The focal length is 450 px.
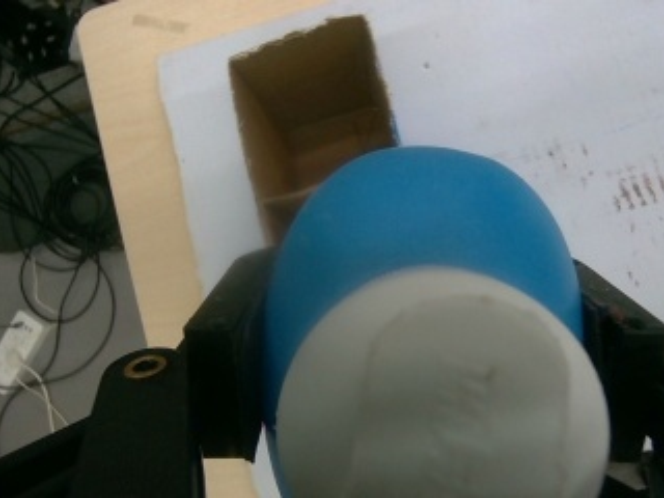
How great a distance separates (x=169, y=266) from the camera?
1.572ft

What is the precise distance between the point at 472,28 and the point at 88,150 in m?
0.95

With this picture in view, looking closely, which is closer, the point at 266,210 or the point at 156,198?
the point at 266,210

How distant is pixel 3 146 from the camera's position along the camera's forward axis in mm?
1105

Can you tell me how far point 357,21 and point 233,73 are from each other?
8.9 centimetres

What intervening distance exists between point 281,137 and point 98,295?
851 millimetres

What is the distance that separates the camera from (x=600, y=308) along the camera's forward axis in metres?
0.08

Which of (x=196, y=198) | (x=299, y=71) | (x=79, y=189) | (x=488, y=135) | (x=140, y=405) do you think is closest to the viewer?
(x=140, y=405)

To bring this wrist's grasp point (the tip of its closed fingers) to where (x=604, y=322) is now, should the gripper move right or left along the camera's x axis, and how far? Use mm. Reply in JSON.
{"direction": "right", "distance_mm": 30}

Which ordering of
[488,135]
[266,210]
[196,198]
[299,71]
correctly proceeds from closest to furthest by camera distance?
[266,210]
[299,71]
[488,135]
[196,198]

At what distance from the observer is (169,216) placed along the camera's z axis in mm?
481

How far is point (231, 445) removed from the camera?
0.251 ft

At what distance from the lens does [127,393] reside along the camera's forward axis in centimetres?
6.6

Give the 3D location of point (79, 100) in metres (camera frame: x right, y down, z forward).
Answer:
(-0.590, -0.349, 1.083)

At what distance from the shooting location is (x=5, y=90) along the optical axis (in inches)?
43.97

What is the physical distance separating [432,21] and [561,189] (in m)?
0.21

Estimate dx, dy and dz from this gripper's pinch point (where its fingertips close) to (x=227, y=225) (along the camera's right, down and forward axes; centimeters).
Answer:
(-12.3, -3.1, 35.1)

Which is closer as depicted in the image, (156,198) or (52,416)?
(156,198)

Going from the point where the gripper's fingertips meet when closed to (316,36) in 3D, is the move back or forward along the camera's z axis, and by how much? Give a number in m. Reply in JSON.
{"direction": "forward", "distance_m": 0.186}

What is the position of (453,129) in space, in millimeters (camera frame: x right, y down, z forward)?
(120, -118, 436)

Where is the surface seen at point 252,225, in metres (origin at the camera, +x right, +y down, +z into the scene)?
(-0.080, -0.024, 0.458)

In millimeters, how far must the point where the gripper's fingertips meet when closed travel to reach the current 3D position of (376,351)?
56

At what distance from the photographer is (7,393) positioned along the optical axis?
43.72 inches

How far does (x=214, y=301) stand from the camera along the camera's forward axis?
8.2 cm

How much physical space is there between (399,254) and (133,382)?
0.04 m

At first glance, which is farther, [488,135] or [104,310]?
[104,310]

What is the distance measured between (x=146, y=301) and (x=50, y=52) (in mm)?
937
